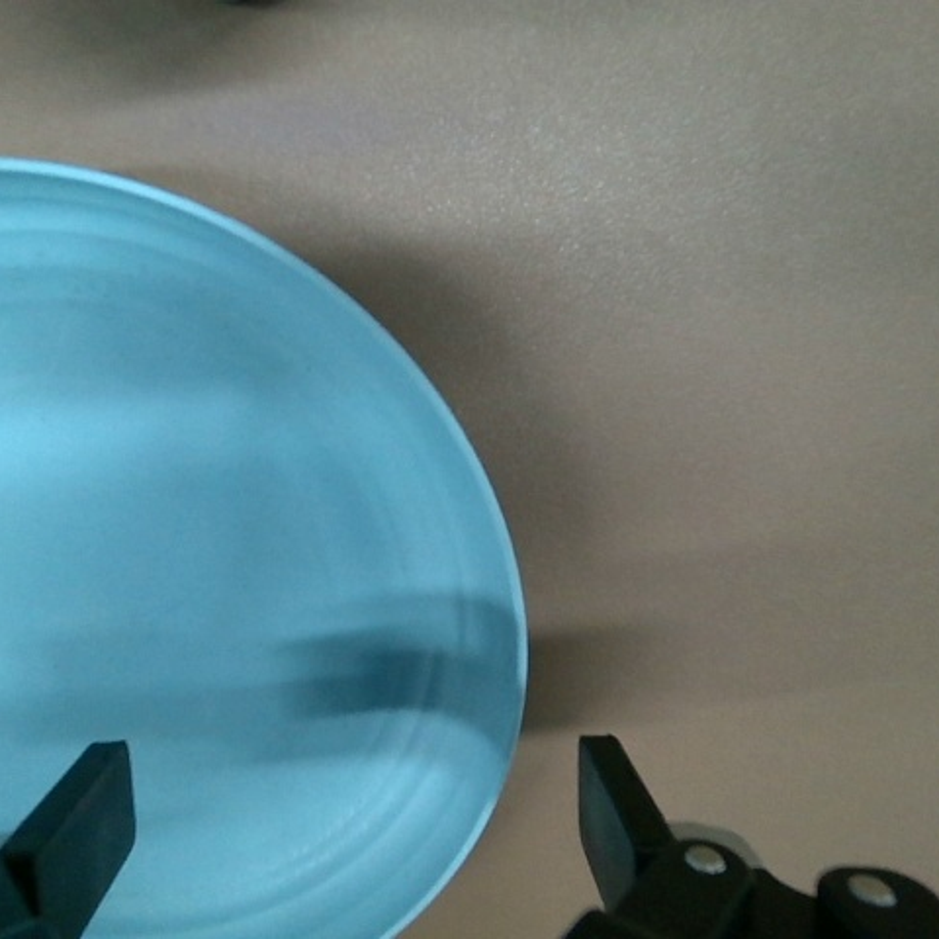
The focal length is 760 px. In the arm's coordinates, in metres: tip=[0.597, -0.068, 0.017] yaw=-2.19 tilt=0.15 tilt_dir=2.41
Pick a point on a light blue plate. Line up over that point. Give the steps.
Light blue plate: at (118, 480)
Going straight down, the gripper lands at: (363, 698)
Error right in the image ≈ -0.054 m
Error up in the image ≈ 0.055 m
Image right, in the arm's axes = (cos(yaw), sin(yaw)) = (cos(-2.19), sin(-2.19)) = (-0.580, -0.814)
Image up, in the arm's axes = (-sin(yaw), cos(yaw)) = (0.814, -0.580)
Move = error right * image right + error up * image up = -0.054 * (-0.580, -0.814) + 0.055 * (0.814, -0.580) = (0.076, 0.012) m
New position = tip + move = (0.597, -0.068) + (0.076, 0.012) = (0.673, -0.056) m
Distance to move = sqrt(0.076^2 + 0.012^2) = 0.077 m
Lined up already (within 0.02 m)? 0.077 >= 0.02, so no
